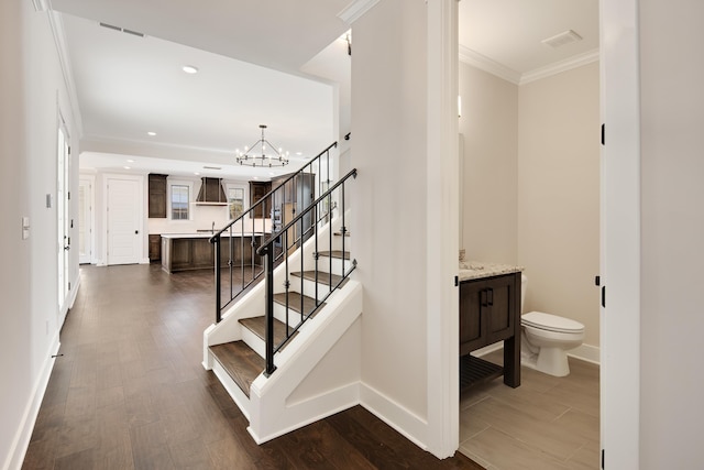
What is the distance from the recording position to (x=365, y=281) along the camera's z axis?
2326 mm

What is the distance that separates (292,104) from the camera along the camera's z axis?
510 cm

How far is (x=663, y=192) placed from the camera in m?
1.09

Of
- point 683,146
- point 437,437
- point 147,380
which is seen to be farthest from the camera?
point 147,380

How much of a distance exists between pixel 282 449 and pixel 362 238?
135 cm

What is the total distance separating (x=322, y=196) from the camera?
2.24 meters

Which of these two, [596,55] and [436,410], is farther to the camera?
[596,55]

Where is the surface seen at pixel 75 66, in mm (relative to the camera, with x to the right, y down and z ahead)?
(-3143, -1912, 3830)

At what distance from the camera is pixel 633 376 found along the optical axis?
114cm

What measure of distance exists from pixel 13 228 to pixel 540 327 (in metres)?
3.58

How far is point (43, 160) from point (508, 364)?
3.97m

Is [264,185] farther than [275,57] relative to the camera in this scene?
Yes

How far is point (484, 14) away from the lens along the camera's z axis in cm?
243

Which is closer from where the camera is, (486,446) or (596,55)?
(486,446)

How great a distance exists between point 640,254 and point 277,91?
4503 mm

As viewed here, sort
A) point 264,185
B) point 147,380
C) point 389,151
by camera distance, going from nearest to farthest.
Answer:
1. point 389,151
2. point 147,380
3. point 264,185

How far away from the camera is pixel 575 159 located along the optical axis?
3168 mm

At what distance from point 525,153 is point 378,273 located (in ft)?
7.65

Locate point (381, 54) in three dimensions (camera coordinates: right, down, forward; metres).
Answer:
(0.19, -1.18, 2.21)

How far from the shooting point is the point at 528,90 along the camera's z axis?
3.45 m

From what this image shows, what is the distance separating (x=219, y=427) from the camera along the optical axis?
2.05 metres

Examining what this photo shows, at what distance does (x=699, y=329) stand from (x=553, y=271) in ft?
8.19

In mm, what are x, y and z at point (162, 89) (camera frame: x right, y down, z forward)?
(-2511, -1921, 4461)
